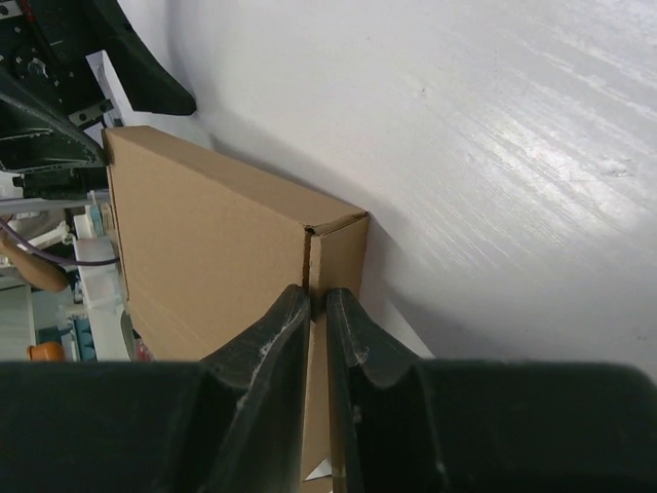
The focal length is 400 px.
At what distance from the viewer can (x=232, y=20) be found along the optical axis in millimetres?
234

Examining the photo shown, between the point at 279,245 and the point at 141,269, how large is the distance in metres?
0.176

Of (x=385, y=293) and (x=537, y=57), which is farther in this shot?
(x=385, y=293)

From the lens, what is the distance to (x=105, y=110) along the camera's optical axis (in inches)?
13.05

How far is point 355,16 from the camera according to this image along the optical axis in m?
0.150

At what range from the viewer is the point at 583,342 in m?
0.106

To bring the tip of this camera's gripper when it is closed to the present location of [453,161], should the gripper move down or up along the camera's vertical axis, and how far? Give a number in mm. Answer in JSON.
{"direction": "up", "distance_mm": 45}

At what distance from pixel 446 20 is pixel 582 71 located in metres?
0.045

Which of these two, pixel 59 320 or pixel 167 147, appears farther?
pixel 59 320

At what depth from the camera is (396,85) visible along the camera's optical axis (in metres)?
0.141

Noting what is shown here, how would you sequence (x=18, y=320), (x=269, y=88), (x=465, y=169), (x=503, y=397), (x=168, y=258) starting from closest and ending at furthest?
(x=503, y=397) < (x=465, y=169) < (x=269, y=88) < (x=168, y=258) < (x=18, y=320)

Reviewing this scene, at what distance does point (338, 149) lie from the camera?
0.577 feet

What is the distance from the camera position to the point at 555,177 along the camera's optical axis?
4.06 inches

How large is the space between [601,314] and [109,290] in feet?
3.139

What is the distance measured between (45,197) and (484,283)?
606 mm

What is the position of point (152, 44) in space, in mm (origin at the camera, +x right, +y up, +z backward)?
(-166, 192, -380)

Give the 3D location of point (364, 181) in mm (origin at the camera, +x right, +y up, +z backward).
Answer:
(16, 27, -166)

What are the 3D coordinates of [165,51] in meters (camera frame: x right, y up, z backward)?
(-0.140, 0.170, -0.349)

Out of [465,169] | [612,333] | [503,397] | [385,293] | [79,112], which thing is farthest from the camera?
[79,112]

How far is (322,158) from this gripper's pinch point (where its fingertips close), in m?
0.070

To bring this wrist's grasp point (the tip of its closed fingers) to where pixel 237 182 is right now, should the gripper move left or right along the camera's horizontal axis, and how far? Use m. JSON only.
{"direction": "left", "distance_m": 0.037}

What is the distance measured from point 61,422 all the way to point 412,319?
0.464 feet

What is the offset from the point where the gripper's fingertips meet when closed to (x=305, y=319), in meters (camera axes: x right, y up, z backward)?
(-0.003, -0.002, 0.035)

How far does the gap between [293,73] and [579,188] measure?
5.51 inches

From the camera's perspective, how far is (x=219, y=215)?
0.612 ft

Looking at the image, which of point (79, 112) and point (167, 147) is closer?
point (167, 147)

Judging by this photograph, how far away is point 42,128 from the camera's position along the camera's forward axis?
0.827 ft
